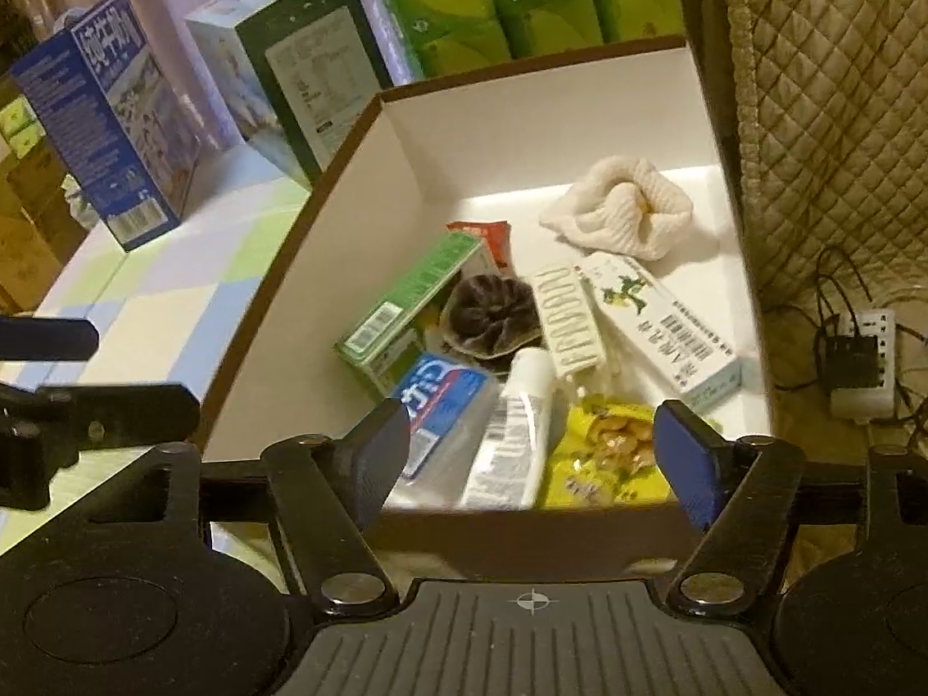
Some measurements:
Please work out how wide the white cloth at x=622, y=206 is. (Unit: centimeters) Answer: The white cloth at x=622, y=206: about 7.3 centimeters.
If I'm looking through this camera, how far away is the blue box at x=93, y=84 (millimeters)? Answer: That's 524 millimeters.
